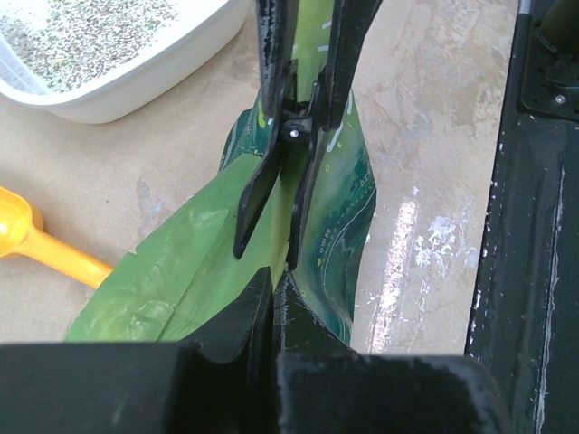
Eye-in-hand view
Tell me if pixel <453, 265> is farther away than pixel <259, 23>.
Yes
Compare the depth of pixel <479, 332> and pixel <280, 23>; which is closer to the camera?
Pixel <280, 23>
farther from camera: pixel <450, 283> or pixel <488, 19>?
Pixel <488, 19>
